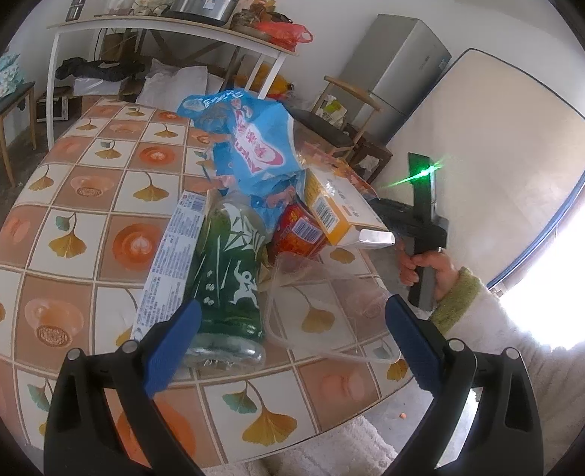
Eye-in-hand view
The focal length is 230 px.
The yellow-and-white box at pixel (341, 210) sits twenty centimetres from the camera.
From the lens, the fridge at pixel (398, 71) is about one hundred forty-two centimetres away.
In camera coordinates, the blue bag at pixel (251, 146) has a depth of eighteen centimetres.
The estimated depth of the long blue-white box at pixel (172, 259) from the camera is eighteen centimetres.
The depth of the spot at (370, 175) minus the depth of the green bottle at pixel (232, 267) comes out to one hundred forty-nine centimetres.
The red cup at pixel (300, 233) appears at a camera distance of twenty-five centimetres.
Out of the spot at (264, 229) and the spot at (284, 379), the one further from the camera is the spot at (264, 229).
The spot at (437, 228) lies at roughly twenty-four centimetres from the camera.
